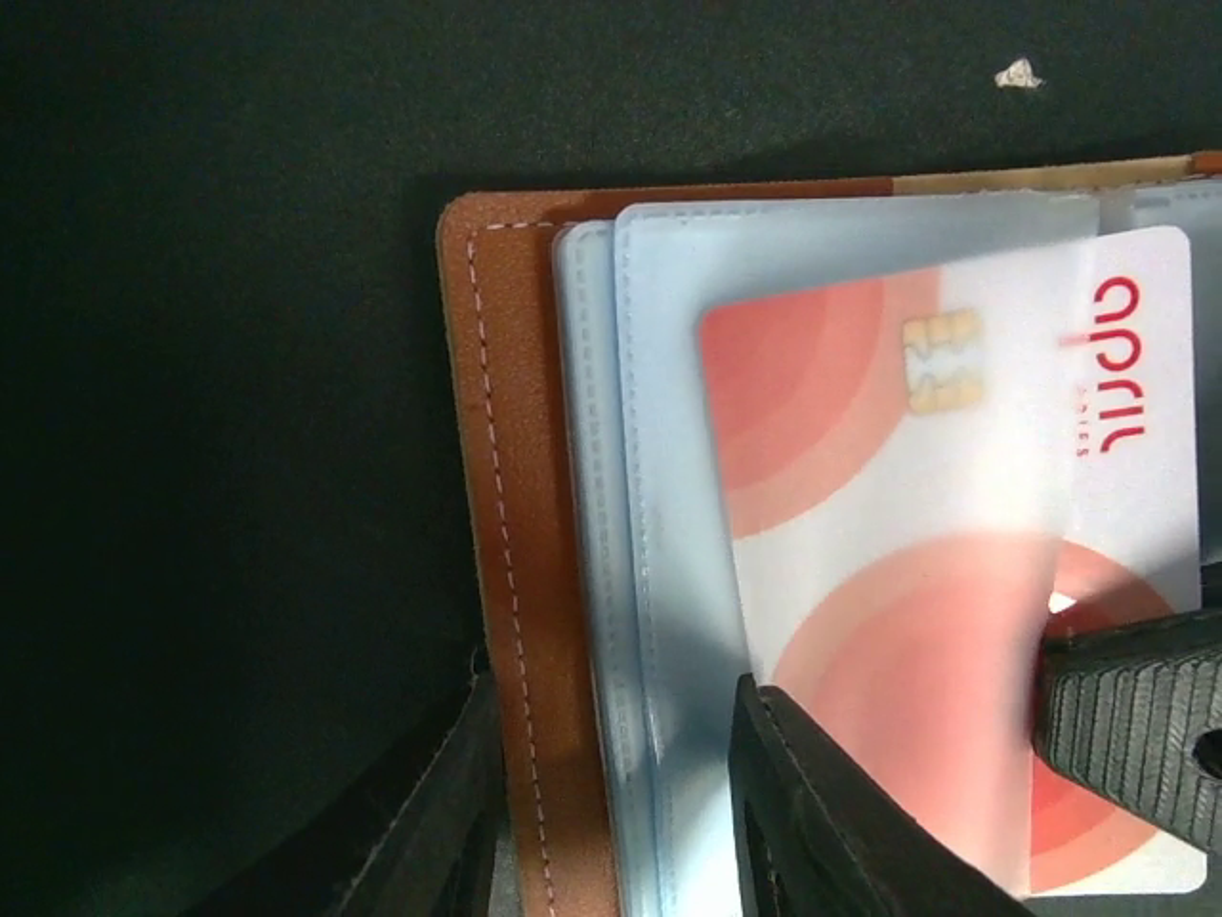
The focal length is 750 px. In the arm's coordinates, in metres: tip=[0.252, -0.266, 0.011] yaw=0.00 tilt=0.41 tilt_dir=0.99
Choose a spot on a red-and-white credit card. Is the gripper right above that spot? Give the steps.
Red-and-white credit card: at (917, 572)
Where the gripper would land: (617, 723)
Gap right in the picture ≈ 0.037 m
Gap up in the picture ≈ 0.019 m
Picture right, in the arm's axes = (cos(yaw), sin(yaw)) = (cos(0.00), sin(0.00)) = (1.000, 0.000)
Picture up, in the arm's axes = (-sin(yaw), cos(yaw)) = (0.000, 1.000)
Move = gap right × picture right + gap up × picture up = 0.037 × (1.000, 0.000) + 0.019 × (0.000, 1.000) = (0.037, 0.019) m
Goal = tip + move = (0.252, -0.266) + (0.037, 0.019) = (0.289, -0.247) m
Distance to move = √(0.037² + 0.019²) = 0.042 m
Lined up (within 0.02 m)? 0.042 ≥ 0.02, so no
